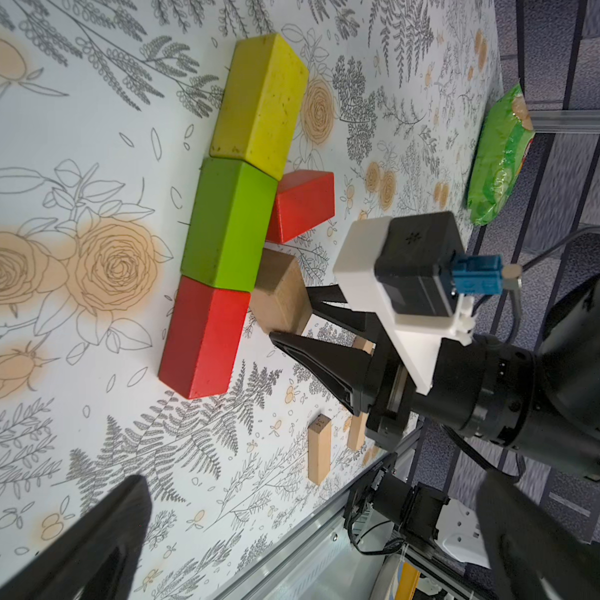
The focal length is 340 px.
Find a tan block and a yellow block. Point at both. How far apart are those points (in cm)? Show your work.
Tan block: at (281, 311), depth ≈ 21.0 cm
Yellow block: at (268, 76), depth ≈ 16.5 cm
Difference across the image ≈ 11.0 cm
Depth difference = 21.0 − 16.5 = 4.5 cm
Total distance = √(difference across the image² + depth difference²) = √(11.0² + 4.5²) = 11.9 cm
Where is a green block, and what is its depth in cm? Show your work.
Position in the image: (235, 188)
Edges: (191, 216), (265, 232)
Size in pixels = √((265 − 191)² + (232 − 216)²) = 76 px
Actual size ≈ 4.0 cm
Depth = focal length × actual size / size in pixels = 340 × 4.0 / 76 = 17.9 cm
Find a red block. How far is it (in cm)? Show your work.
Position in the image: (205, 332)
Edges: (188, 398), (215, 288)
Size in pixels = √((215 − 188)² + (398 − 288)²) = 113 px
Actual size ≈ 5.6 cm
Depth = focal length × actual size / size in pixels = 340 × 5.6 / 113 = 16.8 cm
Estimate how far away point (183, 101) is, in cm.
16.4
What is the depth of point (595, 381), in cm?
14.1
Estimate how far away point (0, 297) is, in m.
0.127
